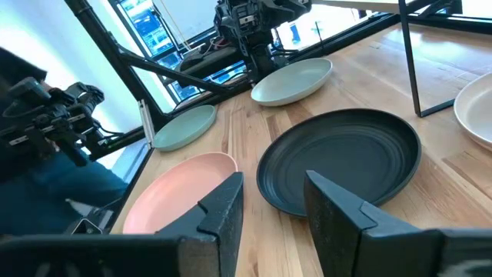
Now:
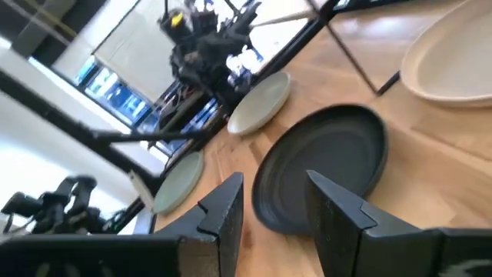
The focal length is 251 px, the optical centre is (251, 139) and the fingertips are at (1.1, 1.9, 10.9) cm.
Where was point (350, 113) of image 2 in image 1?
[386, 123]
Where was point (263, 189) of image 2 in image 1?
[270, 164]
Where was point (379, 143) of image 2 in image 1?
[406, 162]
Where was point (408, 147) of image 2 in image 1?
[434, 176]
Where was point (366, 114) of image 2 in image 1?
[403, 130]
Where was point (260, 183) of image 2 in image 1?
[269, 157]
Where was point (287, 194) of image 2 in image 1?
[293, 177]
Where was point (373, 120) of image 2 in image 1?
[408, 138]
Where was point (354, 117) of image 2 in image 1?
[389, 128]
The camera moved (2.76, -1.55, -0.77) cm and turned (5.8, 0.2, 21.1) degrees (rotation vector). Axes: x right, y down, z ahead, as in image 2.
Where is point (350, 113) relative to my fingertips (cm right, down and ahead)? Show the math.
Same point in image 1: (386, 123)
Lens distortion: small
Corrected for the turn = (386, 123) rotated by (-5.8, -0.2, -21.1) degrees = (373, 101)
Parallax in x = 373 − 350 = 23 px
Pixels from centre = 373 − 251 = 122 px
Depth = (focal length × move right − pixels from centre × move ahead) ÷ parallax = (251 × 2.76 − 122 × (-0.77)) ÷ 23 = (692.76 − (-93.94)) ÷ 23 = 786.7 ÷ 23 = 34.2 cm
Right of the camera ≈ 13.7 cm
Down from the camera ≈ -3.5 cm
Offset = (right, down, depth) − fingertips = (13.7, -3.5, 34.2) − (1.1, 1.9, 10.9) = (12.6, -5.4, 23.3) cm
Between the fingers? no
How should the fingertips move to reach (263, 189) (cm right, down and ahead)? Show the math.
Same point in image 1: (270, 164)
Lens distortion: small
Corrected for the turn = (270, 164) rotated by (-5.8, -0.2, -21.1) degrees = (282, 181)
Parallax in x = 282 − 263 = 19 px
Pixels from centre = 282 − 251 = 31 px
Depth = (focal length × move right − pixels from centre × move ahead) ÷ parallax = (251 × 2.76 − 31 × (-0.77)) ÷ 19 = (692.76 − (-23.87)) ÷ 19 = 716.63 ÷ 19 = 37.7 cm
Right of the camera = (x − centre x) × depth ÷ focal length = (263 − 251) × 37.7 ÷ 251 = 1.8 cm
Down from the camera = (y − centre y) × depth ÷ focal length = (189 − 139) × 37.7 ÷ 251 = 7.5 cm
Offset = (right, down, depth) − fingertips = (1.8, 7.5, 37.7) − (1.1, 1.9, 10.9) = (0.7, 5.6, 26.8) cm
Between the fingers? no
